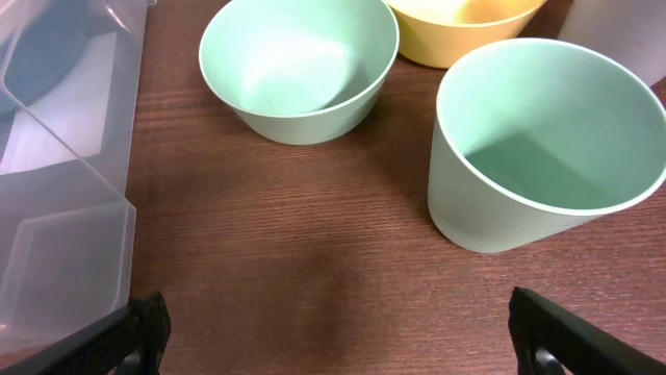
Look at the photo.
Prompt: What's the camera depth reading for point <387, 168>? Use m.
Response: 0.209

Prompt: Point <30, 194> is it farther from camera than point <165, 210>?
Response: no

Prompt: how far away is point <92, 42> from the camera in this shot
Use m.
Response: 0.224

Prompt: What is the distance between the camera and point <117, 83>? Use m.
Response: 0.243

